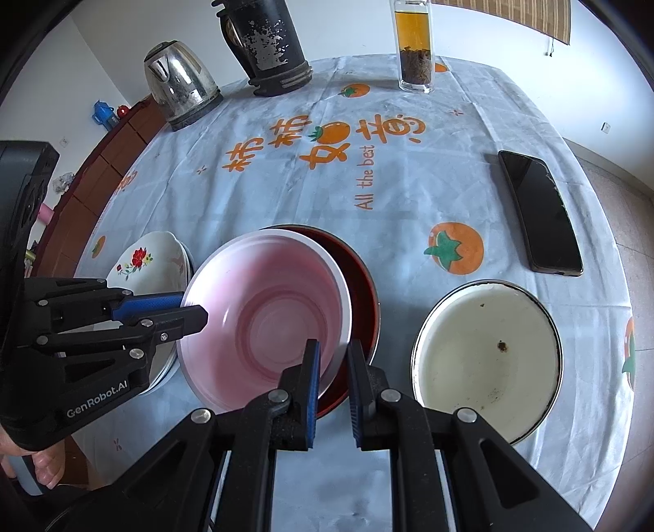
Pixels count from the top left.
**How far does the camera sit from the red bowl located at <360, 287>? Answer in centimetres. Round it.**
14 cm.

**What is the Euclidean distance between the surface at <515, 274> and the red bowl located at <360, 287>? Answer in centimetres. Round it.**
15 cm.

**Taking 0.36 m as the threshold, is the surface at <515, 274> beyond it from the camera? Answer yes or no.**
No.

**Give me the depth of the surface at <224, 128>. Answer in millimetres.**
381 mm.

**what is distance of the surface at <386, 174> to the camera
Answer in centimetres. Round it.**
25 cm.

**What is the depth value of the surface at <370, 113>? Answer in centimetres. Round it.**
30 cm.

